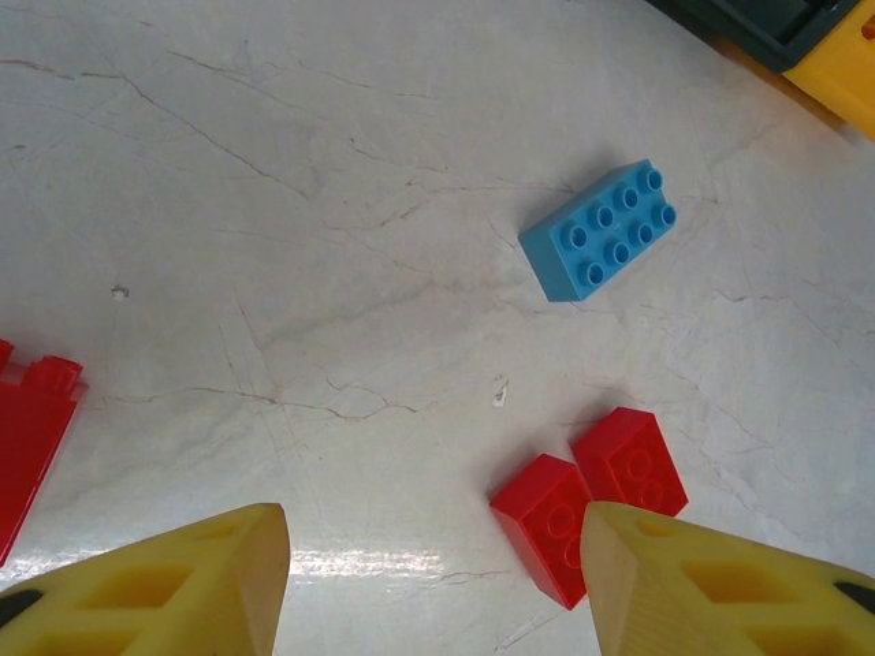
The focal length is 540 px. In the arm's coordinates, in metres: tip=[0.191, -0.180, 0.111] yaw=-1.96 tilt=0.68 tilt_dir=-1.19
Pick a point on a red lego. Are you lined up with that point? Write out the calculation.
Red lego: pixel (539, 506)
Where the gripper would land if lowered vertically: (286, 440)
Error right in the picture ≈ 0.085 m
Error up in the picture ≈ -0.029 m
Picture right, in the arm's axes = (cos(yaw), sin(yaw)) = (cos(-1.96), sin(-1.96)) = (-0.379, -0.925)
Picture up, in the arm's axes = (-sin(yaw), cos(yaw)) = (0.925, -0.379)
Move = error right × picture right + error up × picture up = 0.085 × (-0.379, -0.925) + (-0.029) × (0.925, -0.379) = (-0.059, -0.068) m
Goal = tip + move = (0.191, -0.180) + (-0.059, -0.068) = (0.132, -0.248) m
Length of the move = √((-0.059)² + (-0.068)²) = 0.090 m
Lined up (within 0.02 m)? 0.090 ≥ 0.02, so no
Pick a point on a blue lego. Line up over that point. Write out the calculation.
Blue lego: pixel (576, 249)
Where the gripper would land if lowered vertically: (286, 440)
Error right in the picture ≈ 0.099 m
Error up in the picture ≈ 0.065 m
Picture right, in the arm's axes = (cos(yaw), sin(yaw)) = (cos(-1.96), sin(-1.96)) = (-0.379, -0.925)
Picture up, in the arm's axes = (-sin(yaw), cos(yaw)) = (0.925, -0.379)
Move = error right × picture right + error up × picture up = 0.099 × (-0.379, -0.925) + 0.065 × (0.925, -0.379) = (0.023, -0.116) m
Goal = tip + move = (0.191, -0.180) + (0.023, -0.116) = (0.214, -0.296) m
Length of the move = √(0.023² + (-0.116)²) = 0.118 m
Already lined up (within 0.02 m)? 0.118 ≥ 0.02, so no
